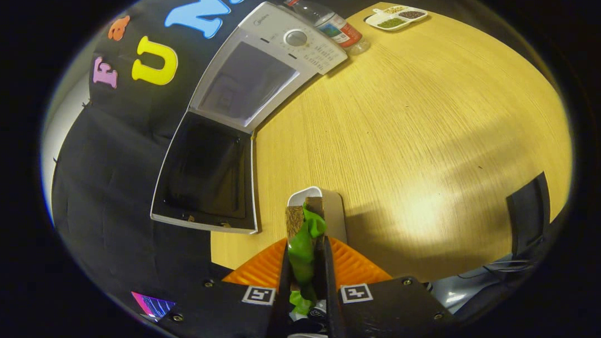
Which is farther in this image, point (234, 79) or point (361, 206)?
point (234, 79)

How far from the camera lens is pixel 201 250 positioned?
886 millimetres

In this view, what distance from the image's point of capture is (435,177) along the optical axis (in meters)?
0.161

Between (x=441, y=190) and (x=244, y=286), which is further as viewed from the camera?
(x=441, y=190)

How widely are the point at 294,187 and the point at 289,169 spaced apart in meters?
0.050

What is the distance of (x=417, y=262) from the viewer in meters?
0.144

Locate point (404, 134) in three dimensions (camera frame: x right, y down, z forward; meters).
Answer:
(0.133, -0.052, 0.203)

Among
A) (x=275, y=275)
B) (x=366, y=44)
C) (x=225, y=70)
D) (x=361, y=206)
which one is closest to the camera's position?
(x=275, y=275)

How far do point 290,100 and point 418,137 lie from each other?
0.360 metres

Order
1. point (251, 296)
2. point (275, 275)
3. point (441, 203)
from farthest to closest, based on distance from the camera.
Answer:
1. point (441, 203)
2. point (275, 275)
3. point (251, 296)

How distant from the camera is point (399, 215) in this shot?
0.182m

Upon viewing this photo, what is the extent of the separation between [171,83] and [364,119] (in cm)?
88.2

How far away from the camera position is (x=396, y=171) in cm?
20.1

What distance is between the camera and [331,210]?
0.723ft

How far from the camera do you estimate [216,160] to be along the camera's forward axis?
39.7cm

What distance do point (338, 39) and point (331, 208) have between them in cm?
35.7

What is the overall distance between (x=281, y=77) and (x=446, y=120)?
0.363 meters

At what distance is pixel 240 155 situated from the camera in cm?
46.2

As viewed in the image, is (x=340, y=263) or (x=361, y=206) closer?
(x=340, y=263)

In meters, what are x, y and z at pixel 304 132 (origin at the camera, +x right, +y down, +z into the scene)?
(0.007, -0.086, 0.369)

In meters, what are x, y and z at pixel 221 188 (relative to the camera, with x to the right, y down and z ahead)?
(-0.172, 0.048, 0.368)

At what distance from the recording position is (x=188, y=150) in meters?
0.351

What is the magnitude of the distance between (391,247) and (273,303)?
6.81 inches
